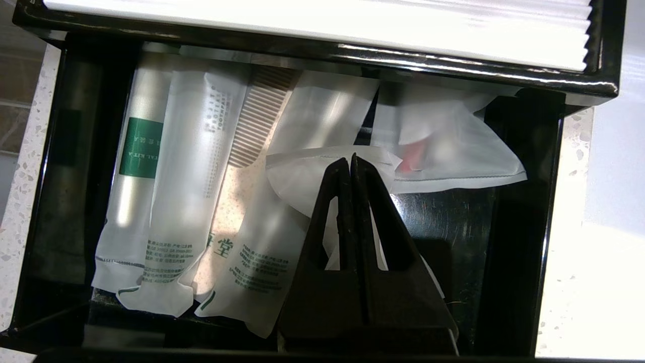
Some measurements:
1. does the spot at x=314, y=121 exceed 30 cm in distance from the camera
no
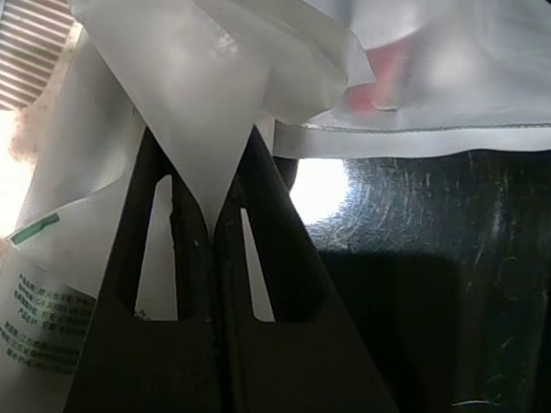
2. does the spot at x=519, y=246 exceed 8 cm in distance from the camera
yes
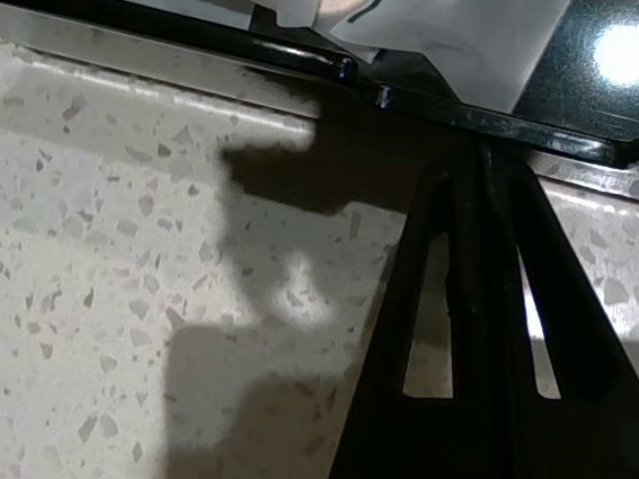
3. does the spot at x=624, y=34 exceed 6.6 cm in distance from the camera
yes
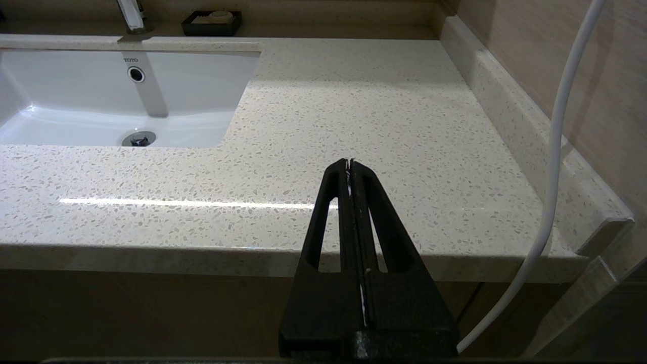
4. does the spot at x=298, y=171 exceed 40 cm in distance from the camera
no
